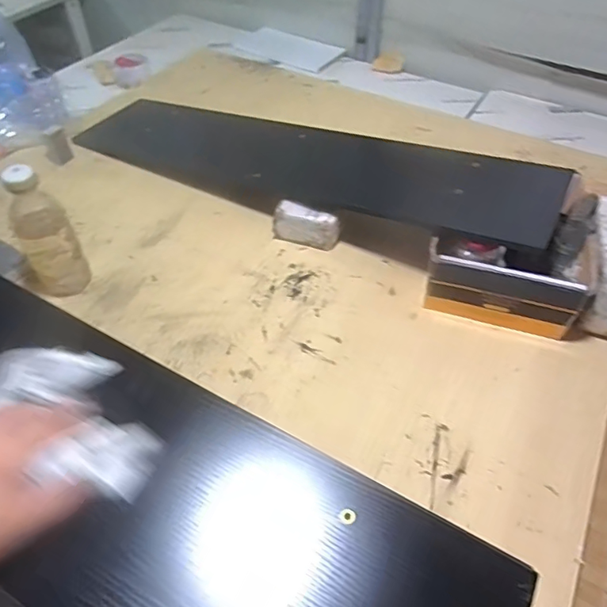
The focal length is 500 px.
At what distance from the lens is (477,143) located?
113.9 cm

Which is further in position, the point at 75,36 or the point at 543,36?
the point at 75,36

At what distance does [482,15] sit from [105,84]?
38.29 inches

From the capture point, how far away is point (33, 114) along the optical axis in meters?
1.038

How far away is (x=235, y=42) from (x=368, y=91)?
0.484 metres

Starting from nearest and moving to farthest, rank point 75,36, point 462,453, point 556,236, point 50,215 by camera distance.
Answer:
point 462,453 → point 50,215 → point 556,236 → point 75,36

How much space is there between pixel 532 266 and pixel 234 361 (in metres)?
0.473

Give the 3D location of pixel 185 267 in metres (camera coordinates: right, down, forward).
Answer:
(-0.197, -0.060, 0.831)

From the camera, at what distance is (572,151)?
114.1 cm

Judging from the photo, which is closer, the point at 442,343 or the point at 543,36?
the point at 442,343

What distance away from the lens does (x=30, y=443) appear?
40.0 cm

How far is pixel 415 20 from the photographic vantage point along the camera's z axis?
1320mm

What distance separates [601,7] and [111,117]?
3.761ft

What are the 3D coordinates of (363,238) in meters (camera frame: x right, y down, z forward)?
(0.104, -0.112, 0.870)

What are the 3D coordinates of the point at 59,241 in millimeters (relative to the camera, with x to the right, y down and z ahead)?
(-346, -88, 712)

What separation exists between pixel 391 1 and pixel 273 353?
42.57 inches

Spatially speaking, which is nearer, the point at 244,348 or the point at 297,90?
the point at 244,348

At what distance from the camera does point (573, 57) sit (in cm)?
122.4

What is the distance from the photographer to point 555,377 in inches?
27.46

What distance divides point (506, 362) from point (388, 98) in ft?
2.652

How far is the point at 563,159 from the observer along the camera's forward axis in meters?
1.107

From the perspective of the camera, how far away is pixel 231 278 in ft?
2.668

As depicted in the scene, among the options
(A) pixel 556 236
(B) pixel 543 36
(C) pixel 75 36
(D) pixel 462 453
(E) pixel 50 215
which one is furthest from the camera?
(C) pixel 75 36
